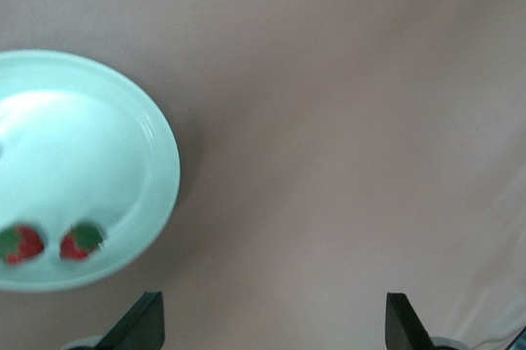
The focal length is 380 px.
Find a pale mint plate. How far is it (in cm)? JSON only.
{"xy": [86, 151], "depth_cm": 33.3}
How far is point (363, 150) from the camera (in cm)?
47.7
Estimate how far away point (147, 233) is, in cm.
35.8
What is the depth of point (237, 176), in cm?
40.6
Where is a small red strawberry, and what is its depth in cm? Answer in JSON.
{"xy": [17, 243], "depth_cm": 30.2}
